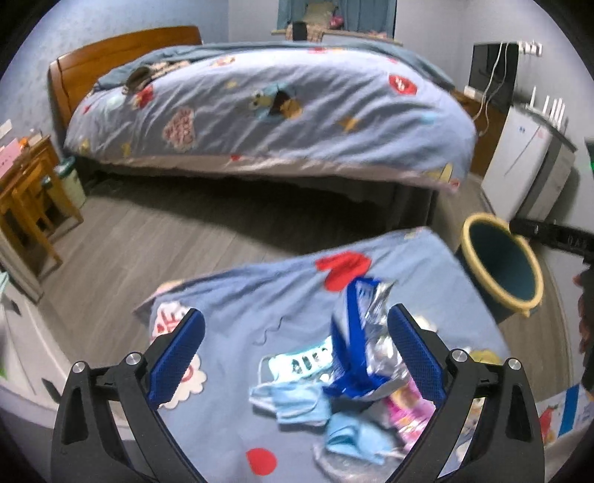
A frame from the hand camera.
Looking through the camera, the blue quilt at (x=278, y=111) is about 19.9 in away.
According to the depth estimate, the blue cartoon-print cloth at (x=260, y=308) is 11.8 in from the camera.
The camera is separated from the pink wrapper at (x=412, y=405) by 7.2 in.
